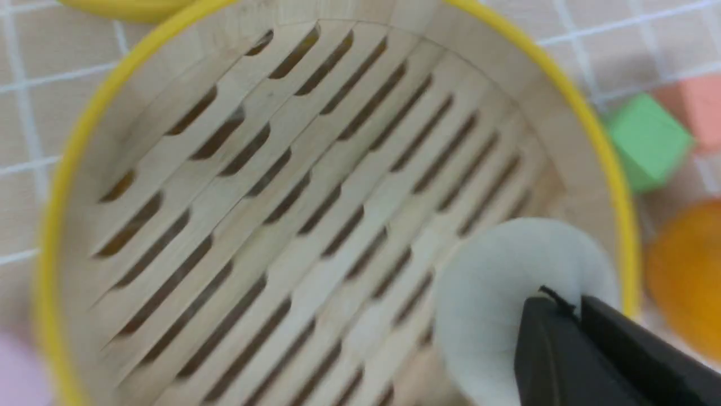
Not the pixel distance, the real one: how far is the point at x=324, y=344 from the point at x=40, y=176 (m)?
0.145 meters
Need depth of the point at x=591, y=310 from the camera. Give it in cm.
10.6 centimeters
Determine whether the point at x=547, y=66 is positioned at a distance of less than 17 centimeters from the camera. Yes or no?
no
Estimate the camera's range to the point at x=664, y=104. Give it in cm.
25.4 centimeters
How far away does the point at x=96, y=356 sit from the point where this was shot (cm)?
18.9 centimeters
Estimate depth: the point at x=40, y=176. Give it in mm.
225 millimeters
